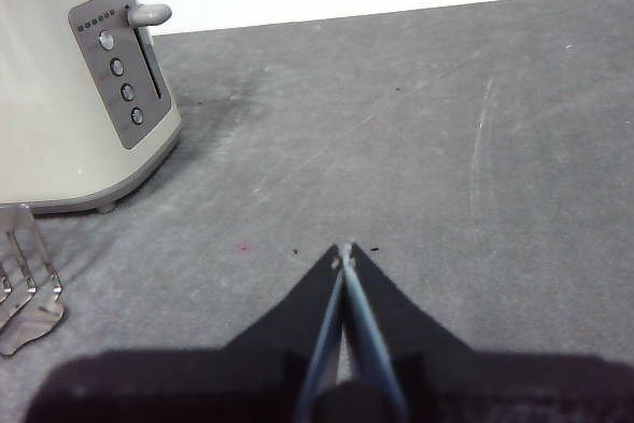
Input: Along the approach vector, what's the offset from the TCP to the grey lever button at (143, 14), in mm?
Output: Approximately 286 millimeters.
Input: How far must you still advance to be level with the toaster, in mm?
Output: Around 233 millimeters to go.
Input: Is the toaster left or right of the gripper, and by how much, in mm?
Output: Should be 183 millimeters to the left.
Input: Horizontally speaking, is the grey lever button at (143, 14) right of the tool tip?
Output: no
